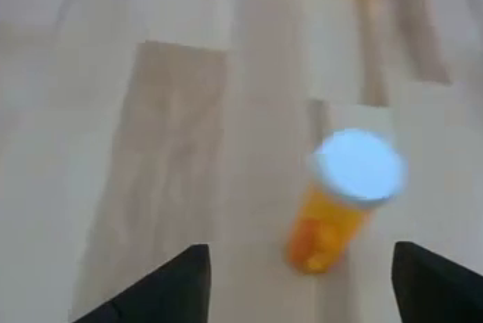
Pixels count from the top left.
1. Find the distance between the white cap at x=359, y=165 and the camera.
Approximately 13.5 centimeters
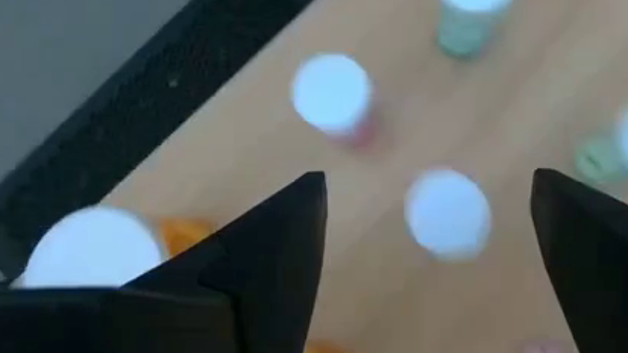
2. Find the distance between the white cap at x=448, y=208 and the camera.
Approximately 15.4 centimeters
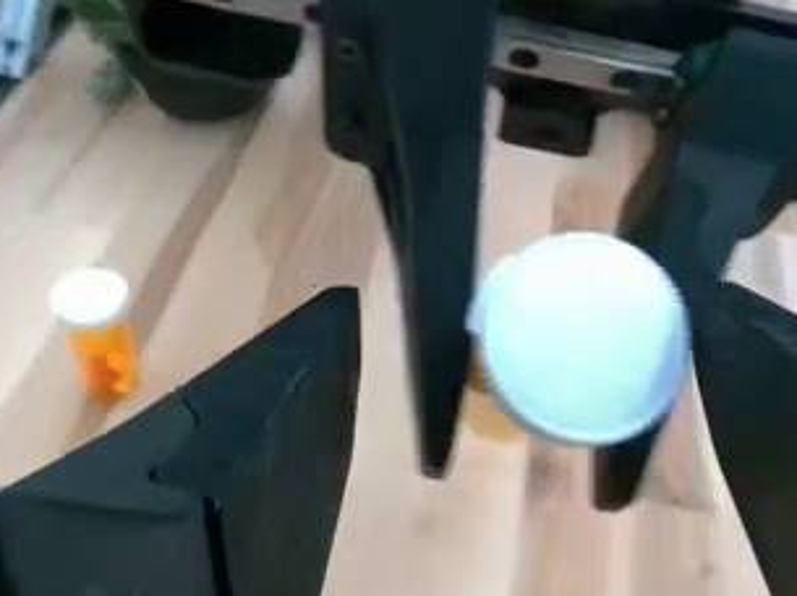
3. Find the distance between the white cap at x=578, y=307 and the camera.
Approximately 10.6 centimeters
